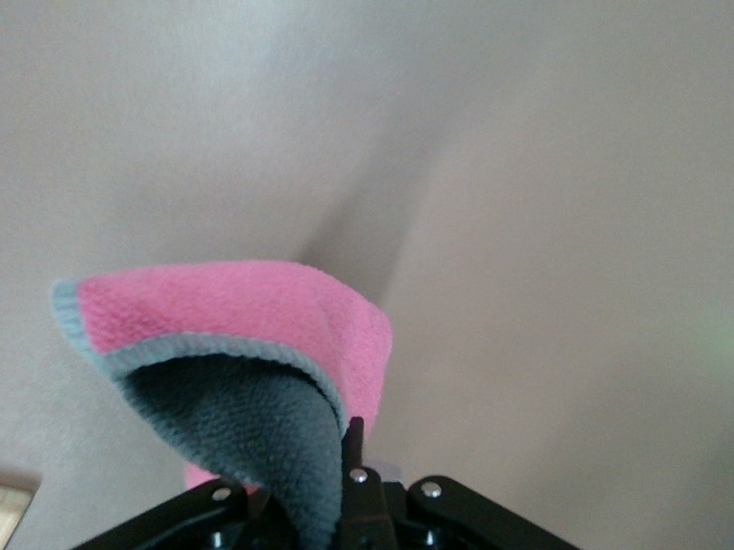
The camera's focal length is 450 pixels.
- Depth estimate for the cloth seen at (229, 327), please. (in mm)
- About 124 mm
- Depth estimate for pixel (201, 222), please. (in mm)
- About 260 mm
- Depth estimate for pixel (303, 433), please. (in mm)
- About 115 mm
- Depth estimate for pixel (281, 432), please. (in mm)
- About 114 mm
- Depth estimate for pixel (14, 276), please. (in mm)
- About 243 mm
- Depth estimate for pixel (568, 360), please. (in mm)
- About 364 mm
